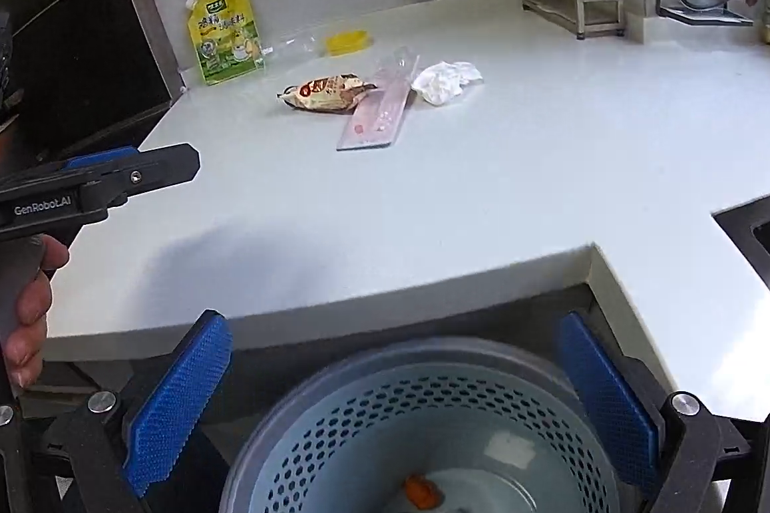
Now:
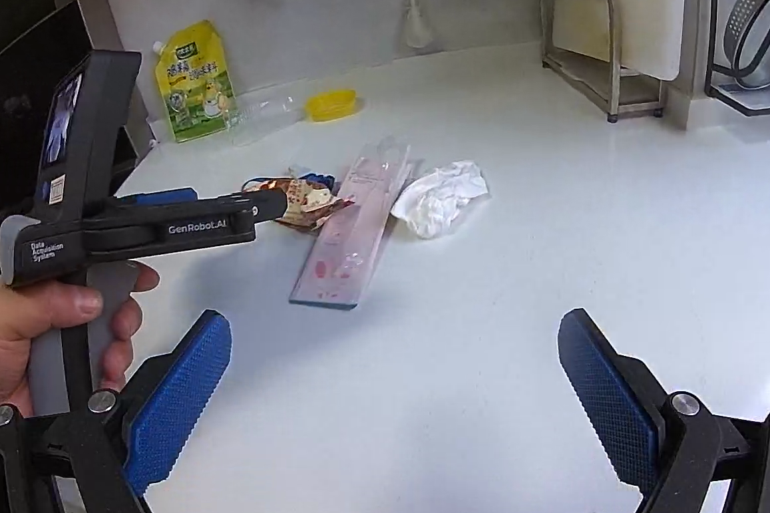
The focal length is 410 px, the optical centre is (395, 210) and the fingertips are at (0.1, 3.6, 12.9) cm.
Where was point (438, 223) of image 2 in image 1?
[447, 92]
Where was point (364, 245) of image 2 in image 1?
[391, 111]
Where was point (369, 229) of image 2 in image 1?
[393, 101]
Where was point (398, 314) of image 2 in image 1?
[419, 158]
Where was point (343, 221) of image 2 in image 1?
[372, 101]
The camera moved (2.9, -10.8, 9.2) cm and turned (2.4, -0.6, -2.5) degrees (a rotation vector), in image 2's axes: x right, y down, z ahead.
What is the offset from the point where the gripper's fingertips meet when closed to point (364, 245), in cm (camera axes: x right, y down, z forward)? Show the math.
Same point in image 1: (391, 111)
Lens distortion: small
Without the rotation = (391, 111) rotated by (-2.4, 0.6, 2.5) degrees = (399, 129)
Disparity in y = 129 - 245 = -116 px
Pixels from centre = 129 - 210 = -81 px
Depth = (focal length · move down - pixels from centre · move ahead) / disparity = (410 · (-10.8) - (-81) · 9.2) / (-116) = (-4428 - (-745.2)) / (-116) = -3682.8 / (-116) = 31.7 cm
Right of the camera = (x - centre x) · depth / focal length = (364 - 395) · 31.7 / 410 = -2.4 cm
Down from the camera = (y - centre y) · depth / focal length = (245 - 210) · 31.7 / 410 = 2.7 cm
Offset = (right, down, depth) - fingertips = (-2.4, 2.7, 31.7) - (0.1, 3.6, 12.9) = (-2.5, -0.9, 18.8) cm
Between the fingers? no
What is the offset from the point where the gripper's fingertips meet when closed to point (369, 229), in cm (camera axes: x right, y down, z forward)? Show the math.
Same point in image 1: (393, 101)
Lens distortion: small
Without the rotation = (393, 101) rotated by (-2.4, 0.6, 2.5) degrees = (402, 119)
Disparity in y = 119 - 229 = -110 px
Pixels from centre = 119 - 210 = -91 px
Depth = (focal length · move down - pixels from centre · move ahead) / disparity = (410 · (-10.8) - (-91) · 9.2) / (-110) = (-4428 - (-837.2)) / (-110) = -3590.8 / (-110) = 32.6 cm
Right of the camera = (x - centre x) · depth / focal length = (369 - 395) · 32.6 / 410 = -2.1 cm
Down from the camera = (y - centre y) · depth / focal length = (229 - 210) · 32.6 / 410 = 1.5 cm
Offset = (right, down, depth) - fingertips = (-2.1, 1.5, 32.6) - (0.1, 3.6, 12.9) = (-2.2, -2.1, 19.7) cm
Between the fingers? no
